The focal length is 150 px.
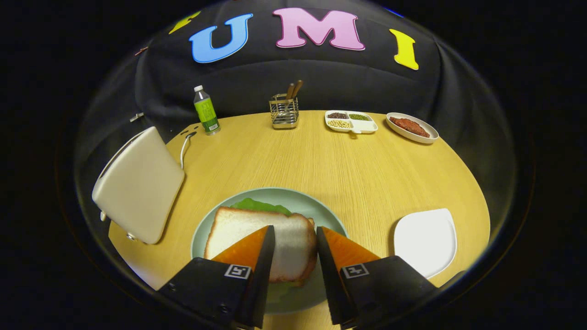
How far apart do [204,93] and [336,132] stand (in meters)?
0.459

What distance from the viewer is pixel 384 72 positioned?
41.0 centimetres

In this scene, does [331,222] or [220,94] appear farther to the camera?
[220,94]

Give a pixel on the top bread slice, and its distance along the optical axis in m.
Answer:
(255, 226), 0.143 m

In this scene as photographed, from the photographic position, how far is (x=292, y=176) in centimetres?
27.5

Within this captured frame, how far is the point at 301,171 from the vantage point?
0.926ft

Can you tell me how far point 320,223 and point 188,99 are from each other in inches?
31.93

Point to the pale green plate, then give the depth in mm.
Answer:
(330,217), 179 mm

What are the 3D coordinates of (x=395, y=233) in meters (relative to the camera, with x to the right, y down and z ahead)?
(0.138, 0.100, 0.160)

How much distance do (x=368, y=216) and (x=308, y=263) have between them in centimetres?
12.9

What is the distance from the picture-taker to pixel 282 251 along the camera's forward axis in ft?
0.402

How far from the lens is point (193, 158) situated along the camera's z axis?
0.347 meters

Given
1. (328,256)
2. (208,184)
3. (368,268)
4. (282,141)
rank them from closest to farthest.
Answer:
(368,268) → (328,256) → (208,184) → (282,141)

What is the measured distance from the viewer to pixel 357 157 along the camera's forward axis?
303 mm

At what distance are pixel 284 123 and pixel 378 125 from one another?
30.1 cm

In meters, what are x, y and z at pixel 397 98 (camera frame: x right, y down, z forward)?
(0.453, -0.377, 0.494)

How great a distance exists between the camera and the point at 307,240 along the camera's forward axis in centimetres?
13.0

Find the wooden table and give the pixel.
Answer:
[321, 156]

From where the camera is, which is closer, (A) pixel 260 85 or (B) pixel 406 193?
(B) pixel 406 193

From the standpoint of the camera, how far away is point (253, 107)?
572mm
